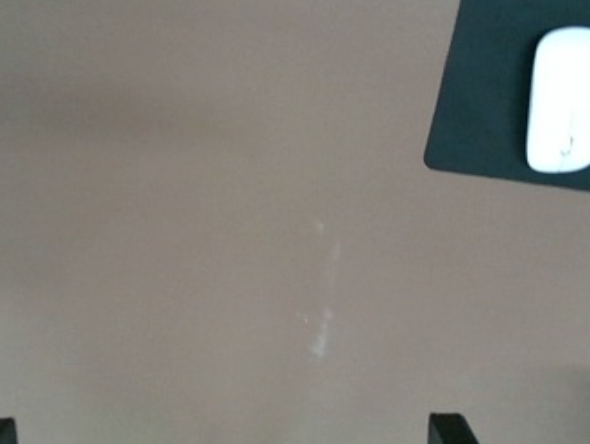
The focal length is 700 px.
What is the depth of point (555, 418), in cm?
65.1
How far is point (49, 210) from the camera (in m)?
0.575
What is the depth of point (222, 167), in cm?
55.5
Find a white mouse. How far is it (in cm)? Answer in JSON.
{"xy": [573, 76], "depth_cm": 49.6}
